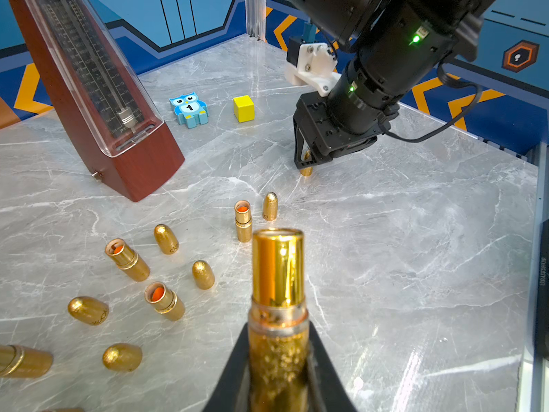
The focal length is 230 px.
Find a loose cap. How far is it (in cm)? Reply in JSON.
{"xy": [269, 206], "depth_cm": 28.4}
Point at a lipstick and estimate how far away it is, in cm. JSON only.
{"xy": [278, 270], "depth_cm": 6.3}
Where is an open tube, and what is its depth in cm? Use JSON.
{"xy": [243, 220], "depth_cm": 24.5}
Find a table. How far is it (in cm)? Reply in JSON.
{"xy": [403, 231], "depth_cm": 30.6}
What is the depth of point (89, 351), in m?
0.208
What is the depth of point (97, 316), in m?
0.213
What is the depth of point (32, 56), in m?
0.214
